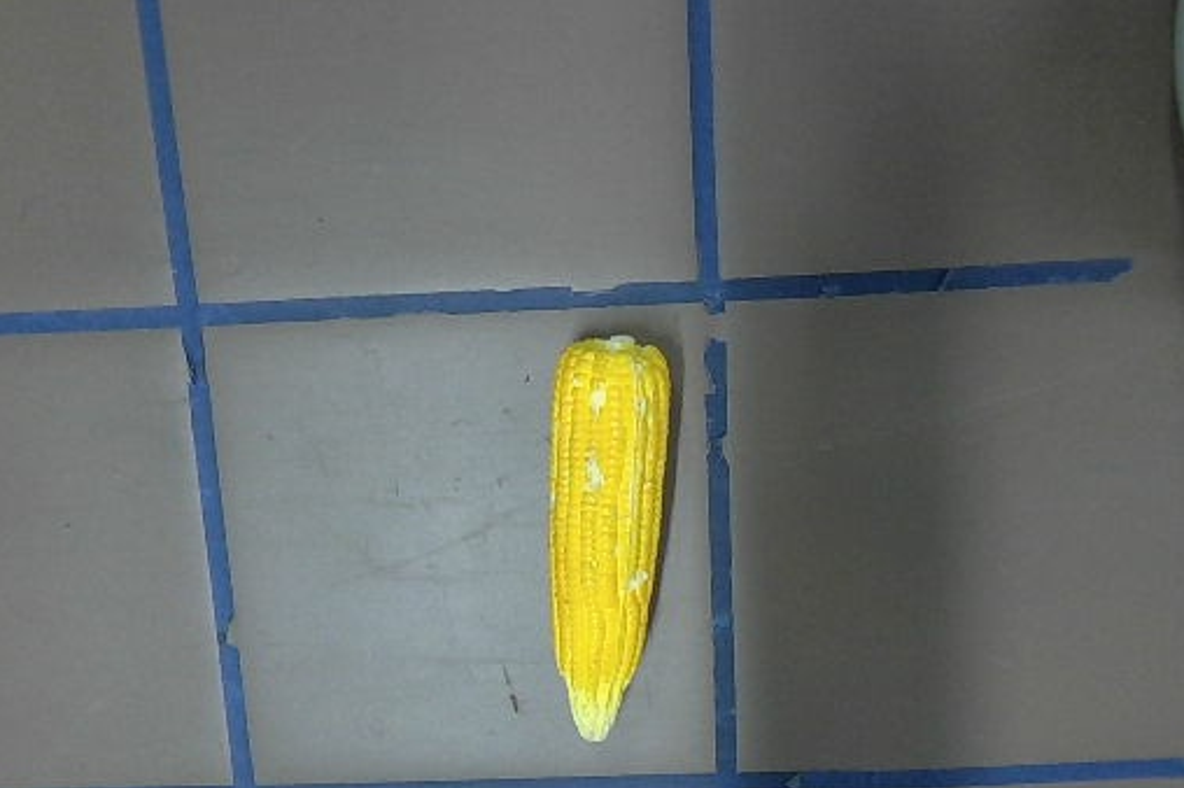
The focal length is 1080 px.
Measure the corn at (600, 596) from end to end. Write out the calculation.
Actual size: about 18.1 cm
Edges: (593, 740), (614, 340)
Size in the image = sqrt((614 - 593)^2 + (740 - 340)^2) = 401 px
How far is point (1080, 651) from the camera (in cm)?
50.5
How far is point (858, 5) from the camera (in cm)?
45.3
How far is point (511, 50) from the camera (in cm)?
46.2
